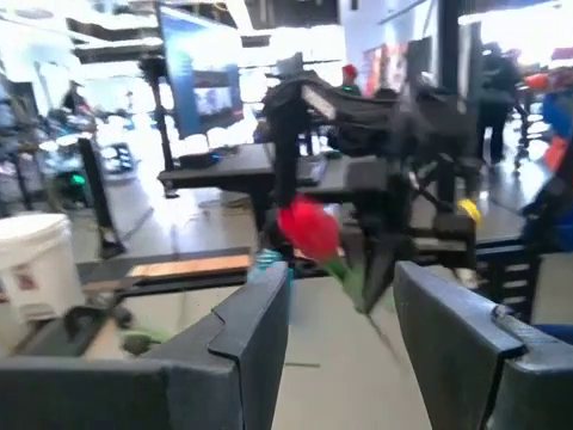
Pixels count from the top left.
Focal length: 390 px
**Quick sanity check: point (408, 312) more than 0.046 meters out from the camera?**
Yes.

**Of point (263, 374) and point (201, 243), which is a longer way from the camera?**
point (201, 243)

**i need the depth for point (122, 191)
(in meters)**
5.10

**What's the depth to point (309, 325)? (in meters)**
0.69

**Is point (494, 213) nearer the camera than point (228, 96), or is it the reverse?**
point (228, 96)

